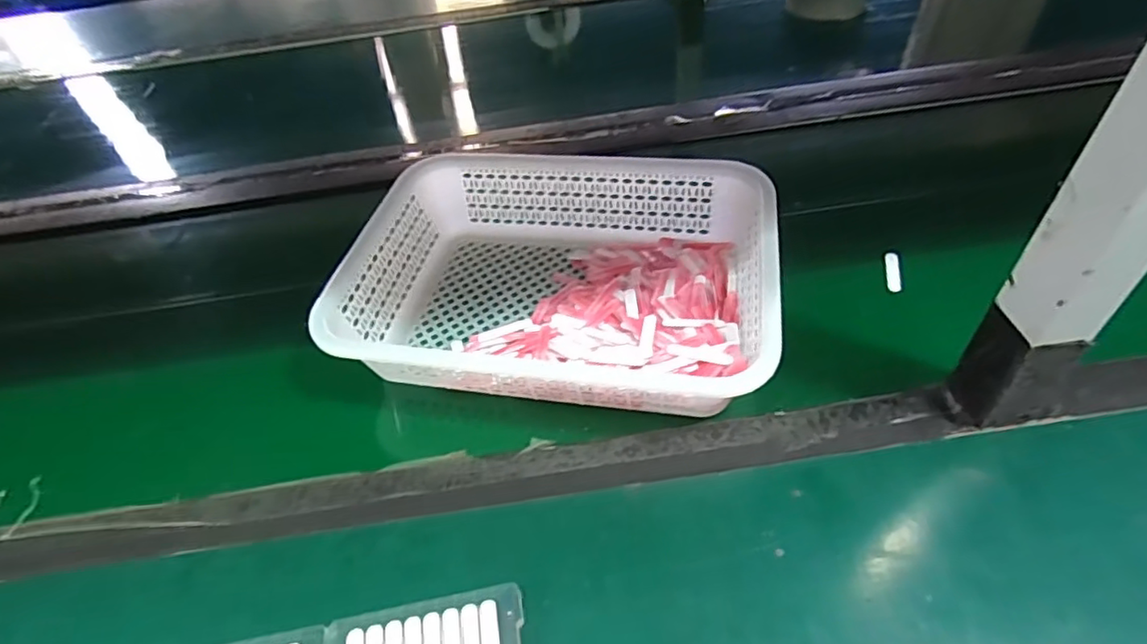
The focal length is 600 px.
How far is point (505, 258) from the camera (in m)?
0.497
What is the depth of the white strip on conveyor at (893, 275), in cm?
55.9
